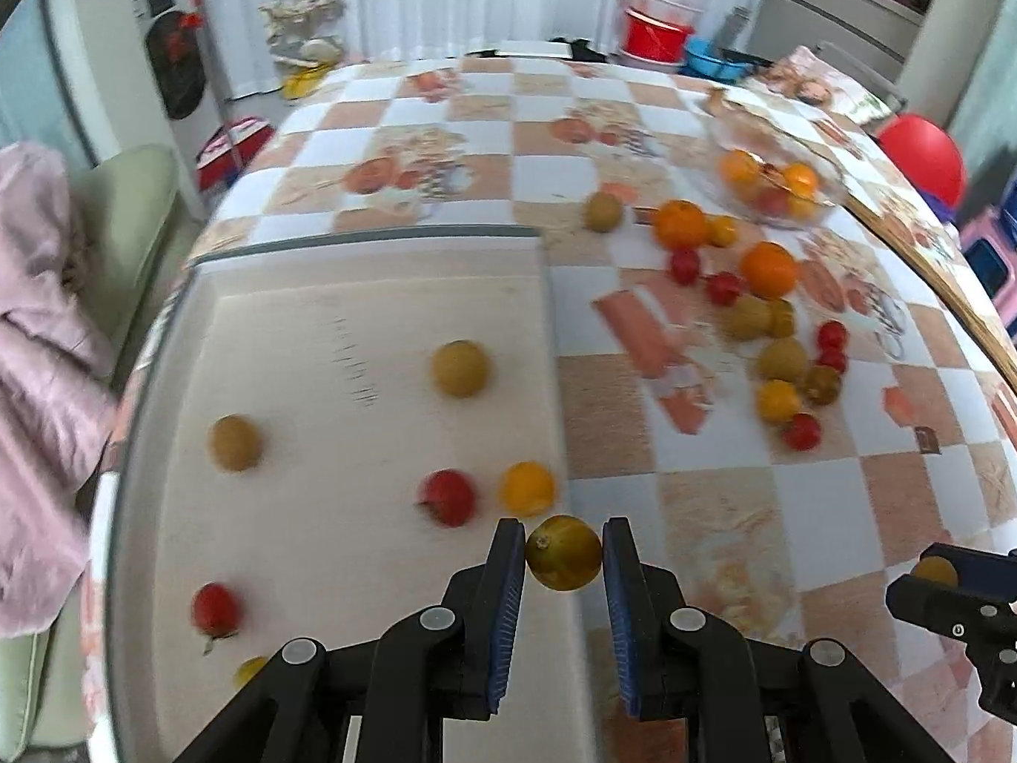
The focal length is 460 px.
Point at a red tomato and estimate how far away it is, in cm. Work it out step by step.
Position in the image: (448, 497)
Edges: (428, 476), (471, 519)
Apparent span = √((471 − 428)² + (519 − 476)²) = 61 px
Real span ≈ 2.4 cm
Depth = focal length × real span ÷ apparent span = 460 × 2.4 ÷ 61 = 18.1 cm
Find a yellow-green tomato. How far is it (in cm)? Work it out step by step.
Position in the image: (564, 553)
Edges: (537, 527), (591, 582)
Apparent span = √((591 − 537)² + (582 − 527)²) = 77 px
Real span ≈ 2.1 cm
Depth = focal length × real span ÷ apparent span = 460 × 2.1 ÷ 77 = 12.5 cm
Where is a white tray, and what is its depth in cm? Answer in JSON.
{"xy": [323, 365], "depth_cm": 20.8}
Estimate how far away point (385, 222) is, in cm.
27.1
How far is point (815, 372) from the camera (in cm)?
22.9
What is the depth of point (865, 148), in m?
0.441
